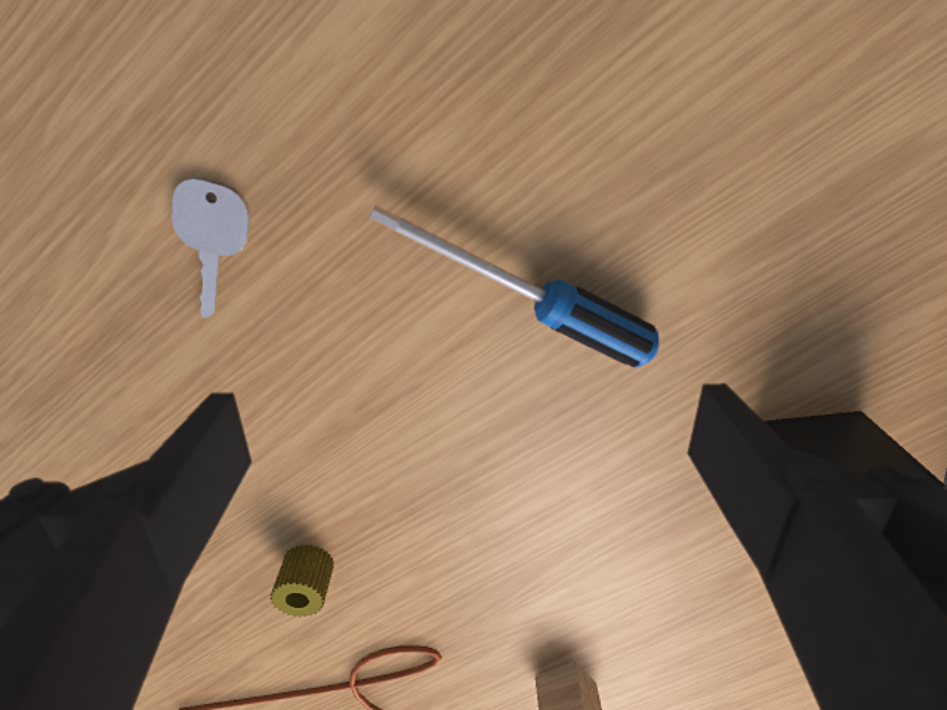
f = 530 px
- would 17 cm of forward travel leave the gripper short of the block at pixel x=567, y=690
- no
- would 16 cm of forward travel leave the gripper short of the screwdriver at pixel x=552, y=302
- no
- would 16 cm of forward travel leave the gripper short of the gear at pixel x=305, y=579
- no
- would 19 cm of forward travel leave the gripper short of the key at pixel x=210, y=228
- no
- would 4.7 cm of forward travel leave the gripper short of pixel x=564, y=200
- yes
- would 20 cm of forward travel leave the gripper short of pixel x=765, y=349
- no
